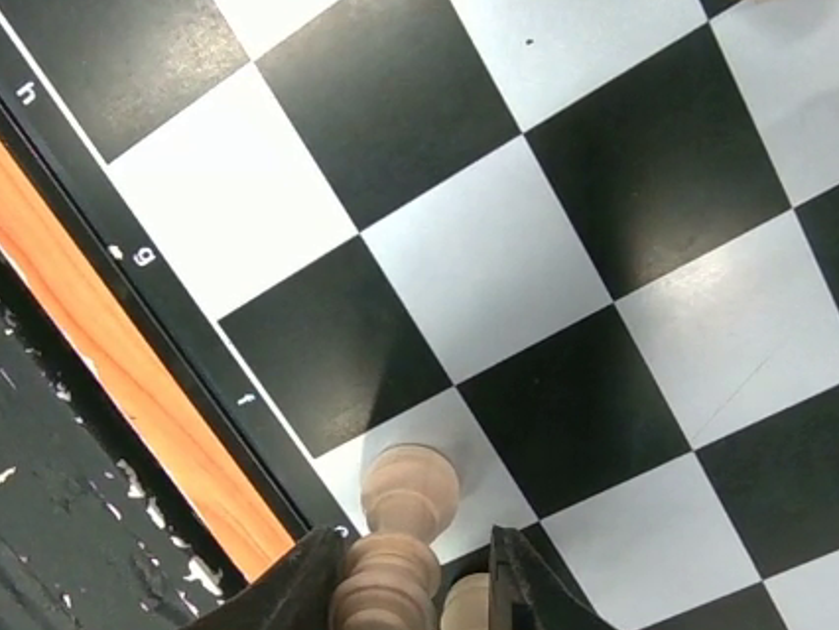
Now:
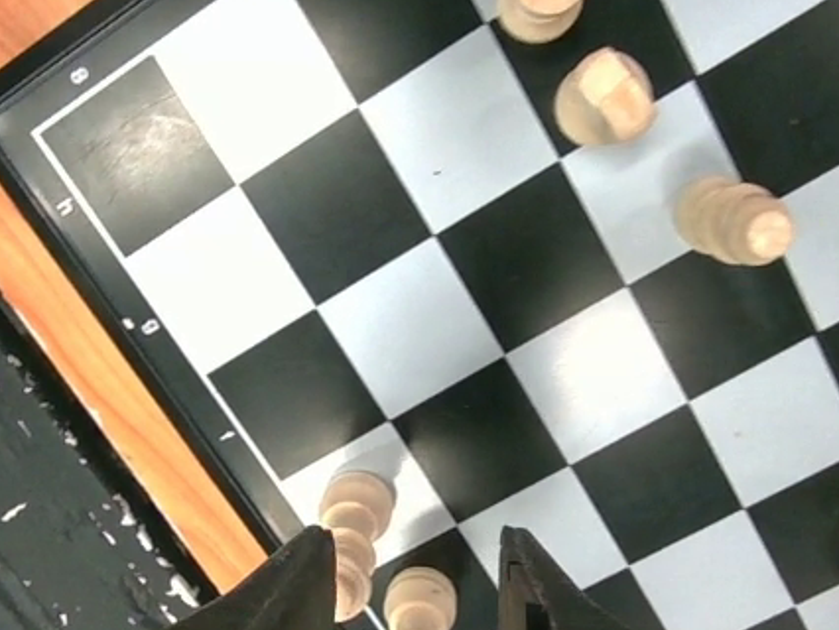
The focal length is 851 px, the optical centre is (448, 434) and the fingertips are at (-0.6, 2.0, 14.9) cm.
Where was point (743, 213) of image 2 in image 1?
out of view
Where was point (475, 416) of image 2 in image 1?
[568, 382]
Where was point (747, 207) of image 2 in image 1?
out of view
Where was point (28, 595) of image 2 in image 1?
[26, 572]
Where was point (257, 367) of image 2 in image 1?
[282, 311]
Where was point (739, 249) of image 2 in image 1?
out of view
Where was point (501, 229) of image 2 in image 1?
[617, 124]
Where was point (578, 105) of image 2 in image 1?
out of view
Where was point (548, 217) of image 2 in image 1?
[687, 107]
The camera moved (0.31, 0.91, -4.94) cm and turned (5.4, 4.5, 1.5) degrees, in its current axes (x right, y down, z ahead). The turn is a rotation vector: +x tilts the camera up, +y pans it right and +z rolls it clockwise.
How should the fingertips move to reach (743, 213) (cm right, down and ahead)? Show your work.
Same point in image 1: out of view, so can't triangulate
Depth by eye ≈ 14.8 cm
Right of the camera = (x − centre x) × depth ÷ focal length = (743 − 448) × 14.8 ÷ 851 = 5.1 cm
Down from the camera = (y − centre y) × depth ÷ focal length = (213 − 434) × 14.8 ÷ 851 = -3.8 cm
From the fingertips = (right, down, depth) − fingertips = (5.1, -3.8, 14.8) − (-0.6, 2.0, 14.9) = (5.7, -5.8, -0.1) cm
Between the fingers? no
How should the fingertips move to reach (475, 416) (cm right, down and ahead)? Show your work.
Same point in image 1: (568, 382)
Lens distortion: small
Corrected for the turn = (568, 382) rotated by (-5.4, -4.5, -1.5) degrees = (500, 460)
Shift in y = 460 − 416 = 44 px
Pixels from centre = 460 − 434 = 26 px
Depth = (focal length × move down − pixels from centre × move ahead) ÷ shift = (851 × 0.91 − 26 × (-4.94)) ÷ 44 = (774.41 − (-128.44)) ÷ 44 = 902.85 ÷ 44 = 20.5 cm
Right of the camera = (x − centre x) × depth ÷ focal length = (475 − 448) × 20.5 ÷ 851 = 0.7 cm
Down from the camera = (y − centre y) × depth ÷ focal length = (416 − 434) × 20.5 ÷ 851 = -0.4 cm
From the fingertips = (right, down, depth) − fingertips = (0.7, -0.4, 20.5) − (-0.6, 2.0, 14.9) = (1.3, -2.4, 5.6) cm
Between the fingers? no
